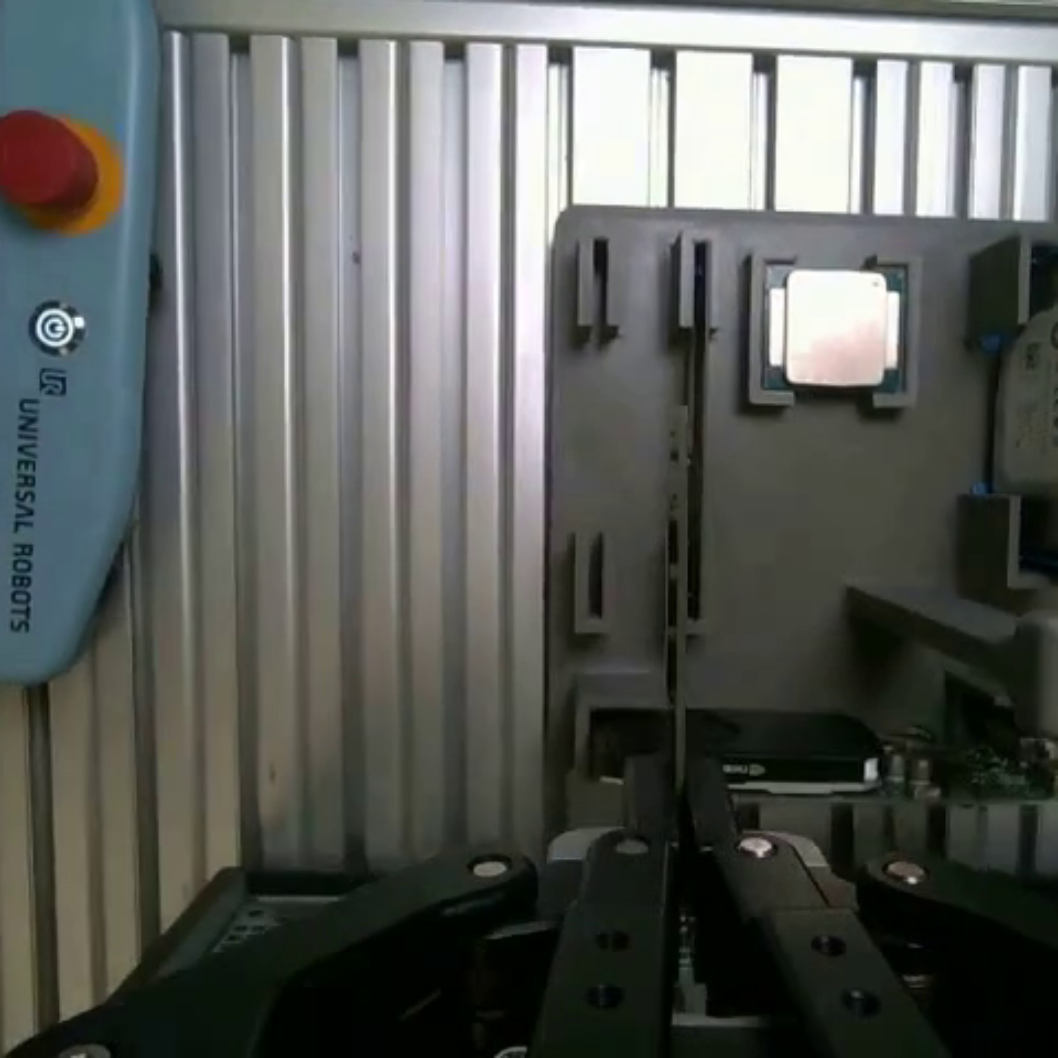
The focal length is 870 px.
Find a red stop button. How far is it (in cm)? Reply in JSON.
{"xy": [38, 159], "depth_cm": 26.4}
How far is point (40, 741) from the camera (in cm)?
33.3
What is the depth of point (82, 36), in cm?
28.0
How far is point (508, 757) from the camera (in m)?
0.34
